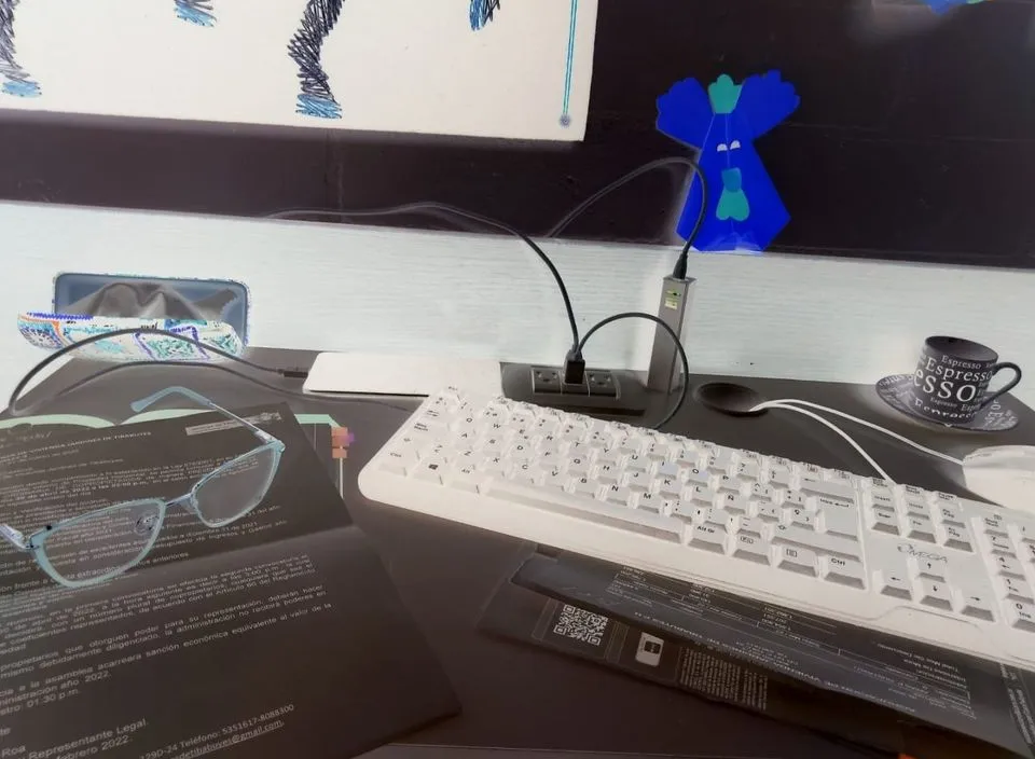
1. Tell me the distance from the viewpoint to the spot at pixel (159,136).
69.1 cm.
2. Tell me the distance from the viewpoint to the spacebar key at (592,511).
53.0 cm.
3. Tell me the distance from the viewpoint to the black coffee mug.
68.9 cm.
4. Tell me the distance from the viewpoint to the eyeglass lens at (104,540).
50.6 cm.
5. Tell me the distance from the viewpoint to the spot at pixel (290,617).
47.2 cm.
6. Tell me the distance from the viewpoint to the spot at pixel (199,332).
70.5 cm.
7. Give the depth of the spot at pixel (759,210) relative to the camera.
71.8 cm.
8. Judging from the image, how far is the spacebar key at (592,511) from the eyeglass lens at (104,540)?
25.3 cm.
